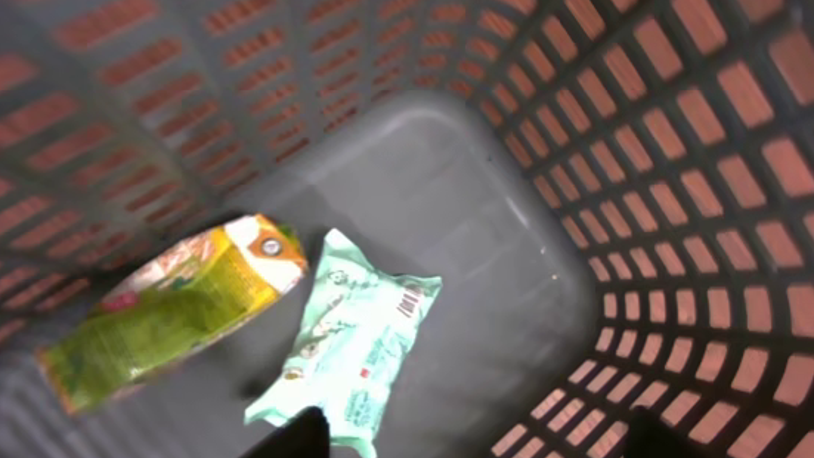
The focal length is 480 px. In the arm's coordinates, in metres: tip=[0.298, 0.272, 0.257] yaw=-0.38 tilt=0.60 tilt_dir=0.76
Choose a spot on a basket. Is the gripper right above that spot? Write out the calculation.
Basket: pixel (644, 160)
Where the gripper would land: (371, 342)
Gap right in the picture ≈ 0.129 m
Gap up in the picture ≈ 0.100 m
Picture right, in the arm's axes = (cos(yaw), sin(yaw)) = (cos(-0.38), sin(-0.38)) = (0.929, -0.371)
Picture up, in the arm's axes = (-sin(yaw), cos(yaw)) = (0.371, 0.929)
Move = gap right × picture right + gap up × picture up = 0.129 × (0.929, -0.371) + 0.100 × (0.371, 0.929) = (0.157, 0.045) m
Goal = tip + move = (0.298, 0.272) + (0.157, 0.045) = (0.455, 0.317) m
Length of the move = √(0.157² + 0.045²) = 0.163 m
Lined up (within 0.02 m)? 0.163 ≥ 0.02, so no
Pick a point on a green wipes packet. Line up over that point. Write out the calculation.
Green wipes packet: pixel (368, 306)
Where the gripper would land: (371, 342)
Gap right in the picture ≈ -0.002 m
Gap up in the picture ≈ 0.022 m
Picture right, in the arm's axes = (cos(yaw), sin(yaw)) = (cos(-0.38), sin(-0.38)) = (0.929, -0.371)
Picture up, in the arm's axes = (-sin(yaw), cos(yaw)) = (0.371, 0.929)
Move = gap right × picture right + gap up × picture up = -0.002 × (0.929, -0.371) + 0.022 × (0.371, 0.929) = (0.006, 0.021) m
Goal = tip + move = (0.298, 0.272) + (0.006, 0.021) = (0.304, 0.293) m
Length of the move = √(0.006² + 0.021²) = 0.022 m
Lined up before the move (within 0.02 m)? 0.022 ≥ 0.02, so no
